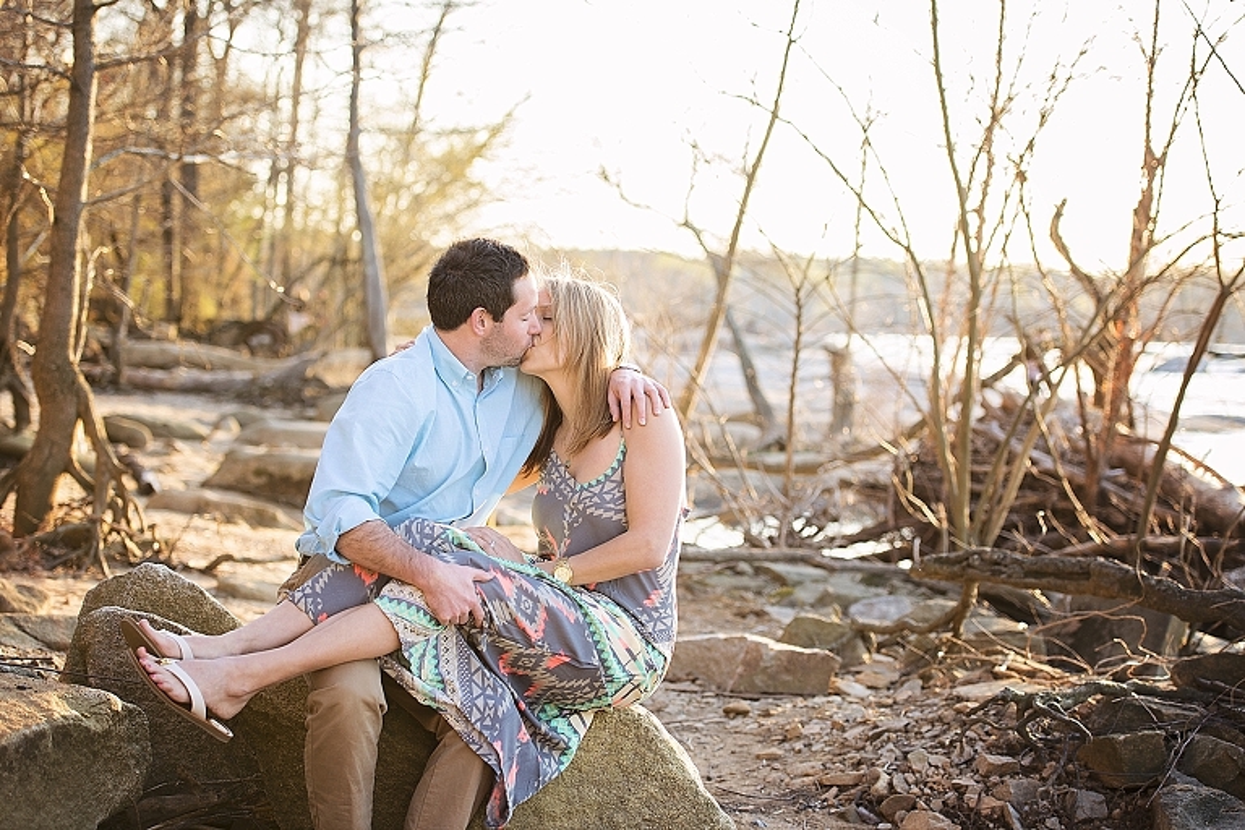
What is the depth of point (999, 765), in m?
5.820
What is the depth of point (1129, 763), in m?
5.680
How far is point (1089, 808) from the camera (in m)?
5.407
